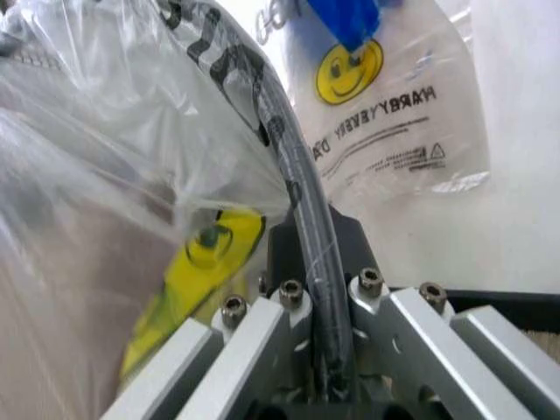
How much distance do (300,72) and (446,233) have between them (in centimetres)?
28.3

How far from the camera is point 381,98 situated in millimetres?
397

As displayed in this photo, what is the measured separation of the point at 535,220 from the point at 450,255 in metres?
0.107

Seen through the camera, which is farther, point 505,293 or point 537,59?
point 505,293

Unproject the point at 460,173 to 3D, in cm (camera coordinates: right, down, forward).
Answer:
(24.8, -3.9, 37.9)

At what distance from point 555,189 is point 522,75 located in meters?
0.114

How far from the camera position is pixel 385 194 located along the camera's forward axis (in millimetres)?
448

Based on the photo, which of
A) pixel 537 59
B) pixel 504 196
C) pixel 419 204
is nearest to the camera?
pixel 537 59

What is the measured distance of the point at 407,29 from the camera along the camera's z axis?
1.142 feet

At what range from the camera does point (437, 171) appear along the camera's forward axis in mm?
395

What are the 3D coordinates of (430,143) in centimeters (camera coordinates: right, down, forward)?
(21.1, -7.1, 38.7)

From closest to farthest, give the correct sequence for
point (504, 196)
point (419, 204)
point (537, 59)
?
point (537, 59) → point (504, 196) → point (419, 204)

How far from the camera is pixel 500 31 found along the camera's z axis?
30.7 cm

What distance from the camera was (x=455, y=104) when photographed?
0.352m

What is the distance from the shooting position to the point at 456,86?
1.129 feet

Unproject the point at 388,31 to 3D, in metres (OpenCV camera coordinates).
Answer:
(0.142, -0.172, 0.357)

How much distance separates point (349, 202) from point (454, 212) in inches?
5.85

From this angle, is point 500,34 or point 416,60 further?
point 416,60

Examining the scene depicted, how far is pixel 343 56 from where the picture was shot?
382 mm

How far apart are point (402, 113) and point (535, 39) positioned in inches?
5.59

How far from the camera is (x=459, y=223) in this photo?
40.9 centimetres

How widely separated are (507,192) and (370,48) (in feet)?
0.743

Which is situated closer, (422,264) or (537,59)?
(537,59)
